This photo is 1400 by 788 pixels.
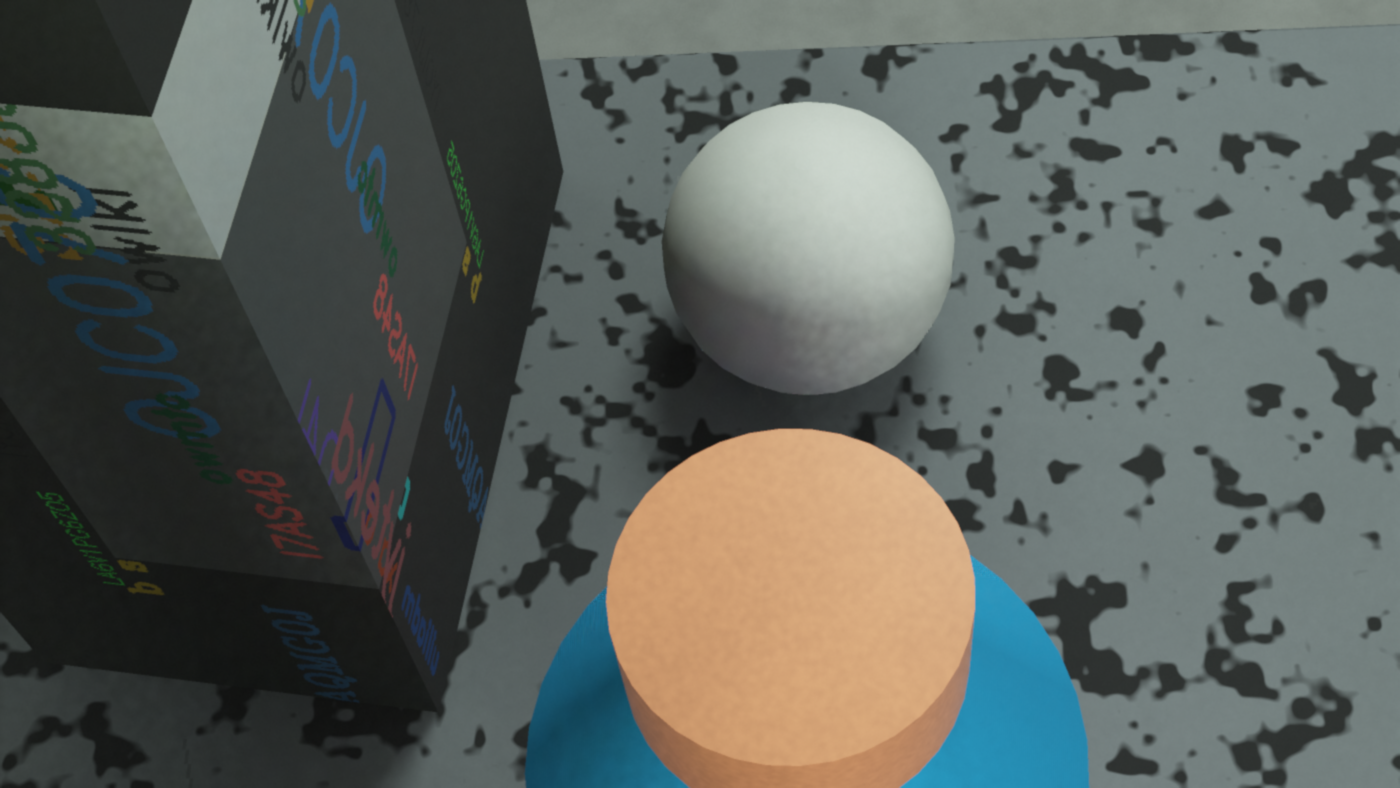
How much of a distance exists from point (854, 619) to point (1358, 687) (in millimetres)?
151

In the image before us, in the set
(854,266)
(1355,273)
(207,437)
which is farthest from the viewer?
(1355,273)

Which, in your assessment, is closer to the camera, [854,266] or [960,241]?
[854,266]

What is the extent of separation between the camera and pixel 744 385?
333 mm

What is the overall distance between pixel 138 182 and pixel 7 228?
0.019 m

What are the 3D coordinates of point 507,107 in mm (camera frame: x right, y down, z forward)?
(-28, -41, 313)

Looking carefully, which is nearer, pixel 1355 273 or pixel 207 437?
pixel 207 437

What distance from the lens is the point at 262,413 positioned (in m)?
0.234

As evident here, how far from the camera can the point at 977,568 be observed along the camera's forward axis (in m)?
0.214

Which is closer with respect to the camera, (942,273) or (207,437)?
(207,437)

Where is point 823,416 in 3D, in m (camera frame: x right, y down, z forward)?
(0.019, 0.003, 0.329)

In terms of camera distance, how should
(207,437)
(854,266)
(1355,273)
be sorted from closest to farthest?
(207,437) → (854,266) → (1355,273)

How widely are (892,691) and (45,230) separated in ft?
0.310

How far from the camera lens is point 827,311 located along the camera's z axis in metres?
0.300

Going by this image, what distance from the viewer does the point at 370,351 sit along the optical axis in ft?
0.848

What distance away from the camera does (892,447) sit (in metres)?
0.326

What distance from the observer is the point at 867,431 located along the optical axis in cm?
32.7

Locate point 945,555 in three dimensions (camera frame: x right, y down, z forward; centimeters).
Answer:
(2.0, 1.3, 17.7)

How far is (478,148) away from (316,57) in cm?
7.1

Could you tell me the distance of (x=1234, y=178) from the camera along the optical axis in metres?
0.345

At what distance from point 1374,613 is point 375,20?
0.534 ft

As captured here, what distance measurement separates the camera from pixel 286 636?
29.2cm
